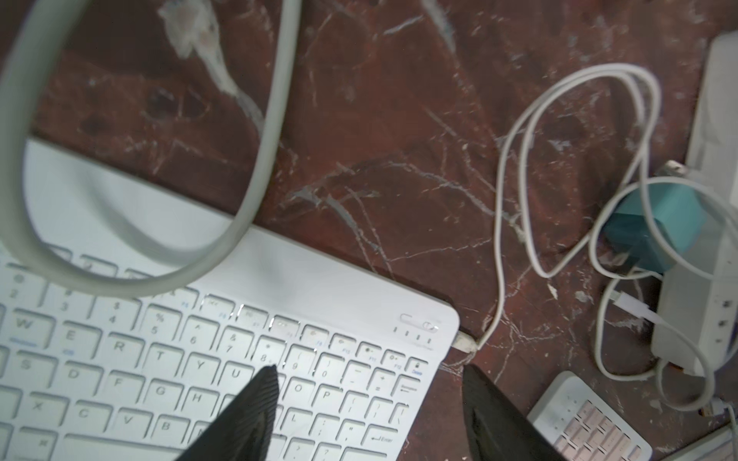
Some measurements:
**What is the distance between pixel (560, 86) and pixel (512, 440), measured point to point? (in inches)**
7.0in

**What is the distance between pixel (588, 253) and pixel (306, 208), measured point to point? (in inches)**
7.7in

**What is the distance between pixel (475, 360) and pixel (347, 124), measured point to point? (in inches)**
6.4in

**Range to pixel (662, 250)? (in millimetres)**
159mm

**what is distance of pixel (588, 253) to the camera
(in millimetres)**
182mm

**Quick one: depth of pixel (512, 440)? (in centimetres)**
6.3cm

